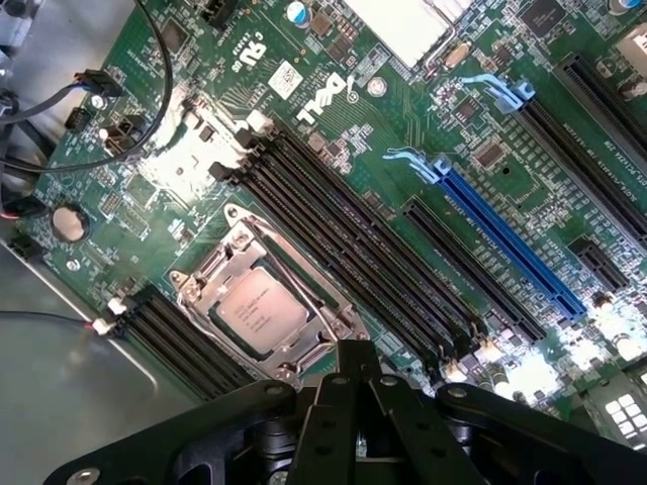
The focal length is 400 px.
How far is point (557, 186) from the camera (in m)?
0.17
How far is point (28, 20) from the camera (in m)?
0.21
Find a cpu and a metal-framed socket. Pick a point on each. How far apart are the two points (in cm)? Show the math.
Cpu: at (261, 311), depth ≈ 21.3 cm
Metal-framed socket: at (207, 293), depth ≈ 21.9 cm
Difference in the image plane ≈ 3.2 cm
Depth difference = 21.9 − 21.3 = 0.6 cm
Distance = √(difference in the image plane² + depth difference²) = √(3.2² + 0.6²) = 3.3 cm
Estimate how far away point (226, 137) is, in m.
0.19
